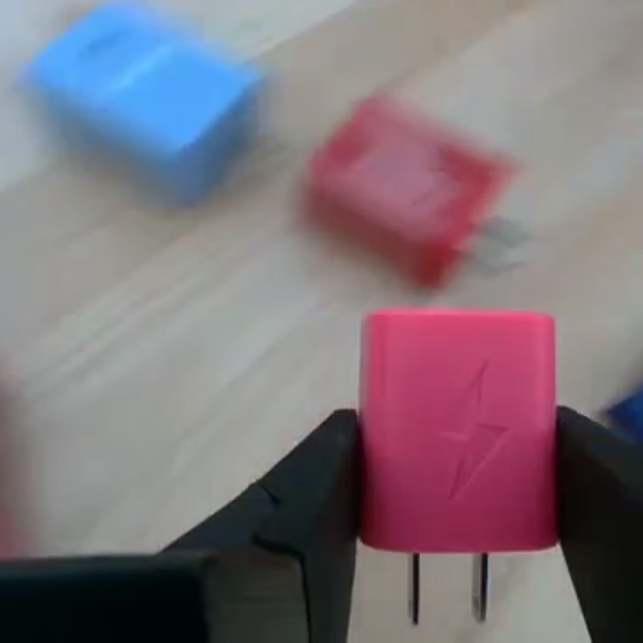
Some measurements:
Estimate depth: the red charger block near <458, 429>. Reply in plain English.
From the viewpoint of this photo, the red charger block near <458, 429> is 9.0 cm away.
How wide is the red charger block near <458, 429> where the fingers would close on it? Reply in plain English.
In reality, the red charger block near <458, 429> is 3.0 cm wide.
